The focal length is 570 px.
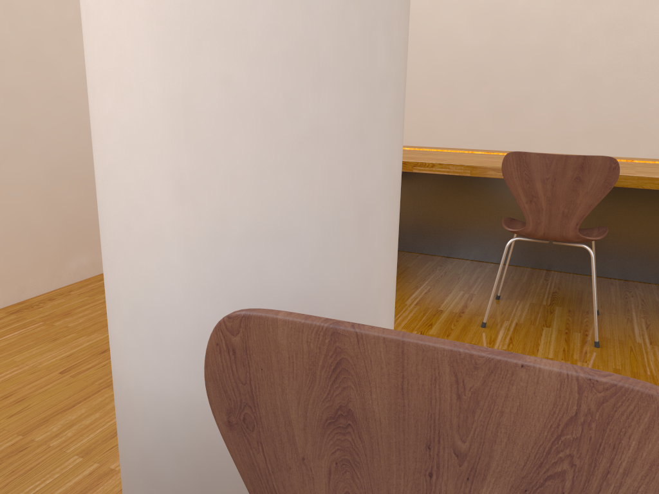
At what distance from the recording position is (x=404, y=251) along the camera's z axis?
3.35m

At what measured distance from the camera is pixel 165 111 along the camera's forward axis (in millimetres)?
612

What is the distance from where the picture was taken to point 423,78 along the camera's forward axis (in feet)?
15.9

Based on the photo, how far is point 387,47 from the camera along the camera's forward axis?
672 mm

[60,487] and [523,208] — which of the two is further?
[523,208]

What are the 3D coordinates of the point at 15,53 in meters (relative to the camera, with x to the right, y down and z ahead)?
(-1.25, -0.77, 2.27)

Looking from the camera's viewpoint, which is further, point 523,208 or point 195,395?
point 523,208

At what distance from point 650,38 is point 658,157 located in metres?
0.86

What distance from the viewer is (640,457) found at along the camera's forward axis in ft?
1.23

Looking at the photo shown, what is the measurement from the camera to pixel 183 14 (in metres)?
0.58

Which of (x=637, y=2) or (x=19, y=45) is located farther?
(x=637, y=2)

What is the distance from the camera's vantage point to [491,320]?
2.32 m

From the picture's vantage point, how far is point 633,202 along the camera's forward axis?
2.78m

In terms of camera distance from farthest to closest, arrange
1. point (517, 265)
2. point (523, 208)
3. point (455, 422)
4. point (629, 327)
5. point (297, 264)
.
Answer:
point (517, 265) → point (629, 327) → point (523, 208) → point (297, 264) → point (455, 422)

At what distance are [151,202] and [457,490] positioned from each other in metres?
0.43

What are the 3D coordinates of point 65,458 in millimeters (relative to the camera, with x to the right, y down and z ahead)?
(-647, 518, 1399)

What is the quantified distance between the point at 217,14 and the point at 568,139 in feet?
14.5

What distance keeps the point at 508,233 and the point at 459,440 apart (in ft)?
9.11

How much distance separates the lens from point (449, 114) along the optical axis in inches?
190

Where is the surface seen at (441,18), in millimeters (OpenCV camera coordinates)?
(920, -1868, 4674)

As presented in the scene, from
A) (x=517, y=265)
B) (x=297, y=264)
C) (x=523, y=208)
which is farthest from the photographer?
(x=517, y=265)

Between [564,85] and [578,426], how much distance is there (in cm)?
455

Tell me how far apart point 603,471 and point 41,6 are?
266cm
